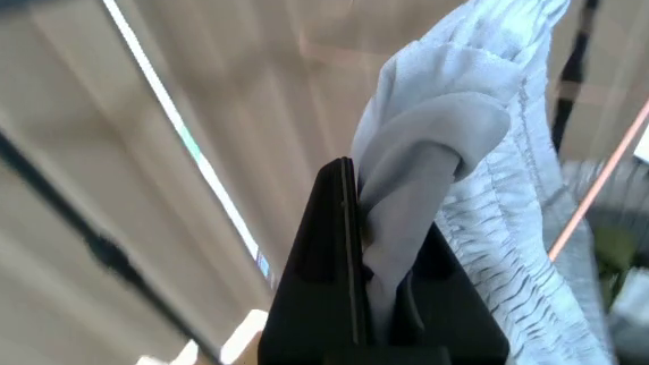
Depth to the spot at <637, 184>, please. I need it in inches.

33.4 inches

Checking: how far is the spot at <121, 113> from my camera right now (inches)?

26.5 inches

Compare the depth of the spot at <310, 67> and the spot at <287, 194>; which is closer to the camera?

the spot at <310, 67>

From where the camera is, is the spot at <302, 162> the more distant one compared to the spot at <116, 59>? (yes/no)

yes

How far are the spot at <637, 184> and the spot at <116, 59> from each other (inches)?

44.3 inches

